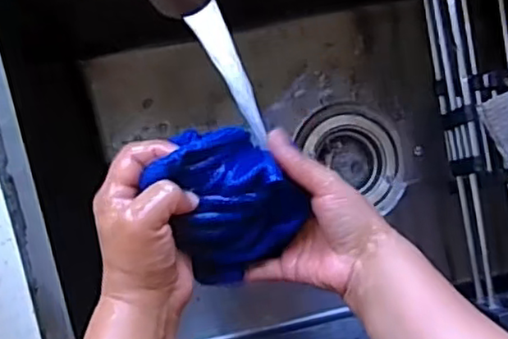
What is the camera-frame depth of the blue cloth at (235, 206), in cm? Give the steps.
Opposite edges: (186, 131), (270, 259)
Actual span across the view ≈ 10.8 cm
Span in the image = √((270 - 186)² + (259 - 131)²) = 153 px
Focal length ≈ 630 px
Depth = focal length × actual span / span in the image = 630 × 10.8 / 153 = 44.5 cm
